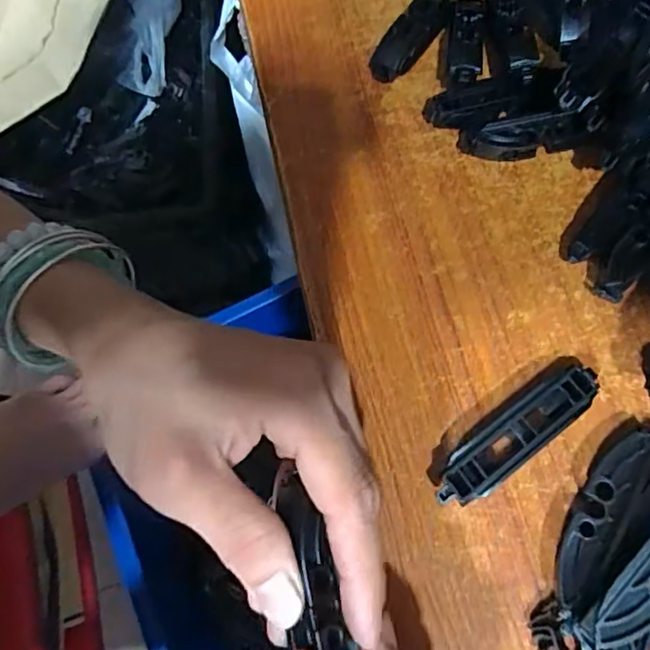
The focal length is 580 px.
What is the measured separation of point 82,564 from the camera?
57.2 centimetres

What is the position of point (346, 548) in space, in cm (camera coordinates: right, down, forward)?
(0.8, 6.1, 16.8)

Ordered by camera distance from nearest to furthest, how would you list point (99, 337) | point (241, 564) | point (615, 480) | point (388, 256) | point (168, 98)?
1. point (241, 564)
2. point (99, 337)
3. point (615, 480)
4. point (388, 256)
5. point (168, 98)

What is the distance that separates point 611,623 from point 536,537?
43mm

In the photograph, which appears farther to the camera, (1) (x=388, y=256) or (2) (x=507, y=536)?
(1) (x=388, y=256)

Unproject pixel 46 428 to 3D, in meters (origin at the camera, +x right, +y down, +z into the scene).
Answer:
(-0.202, 0.072, 0.466)

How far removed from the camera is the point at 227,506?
175 mm

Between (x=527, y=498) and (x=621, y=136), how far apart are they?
0.550ft

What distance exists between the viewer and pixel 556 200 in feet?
0.910

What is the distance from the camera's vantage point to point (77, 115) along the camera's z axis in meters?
0.751

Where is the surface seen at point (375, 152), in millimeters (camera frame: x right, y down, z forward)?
(29, -95, 303)

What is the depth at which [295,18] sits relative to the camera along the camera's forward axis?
0.337 metres

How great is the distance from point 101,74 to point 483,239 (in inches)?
26.76

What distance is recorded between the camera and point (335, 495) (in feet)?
0.552

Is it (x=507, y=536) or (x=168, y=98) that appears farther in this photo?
(x=168, y=98)

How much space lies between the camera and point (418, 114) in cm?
30.5

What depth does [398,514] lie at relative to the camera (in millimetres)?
244

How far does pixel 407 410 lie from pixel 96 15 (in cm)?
61.9

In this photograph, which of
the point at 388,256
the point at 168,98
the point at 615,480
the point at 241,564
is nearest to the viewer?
the point at 241,564

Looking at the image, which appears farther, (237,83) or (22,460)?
(237,83)

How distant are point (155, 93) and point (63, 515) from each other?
0.497 meters

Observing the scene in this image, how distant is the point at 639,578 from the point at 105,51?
0.814 meters

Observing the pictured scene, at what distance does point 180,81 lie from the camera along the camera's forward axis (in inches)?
30.14
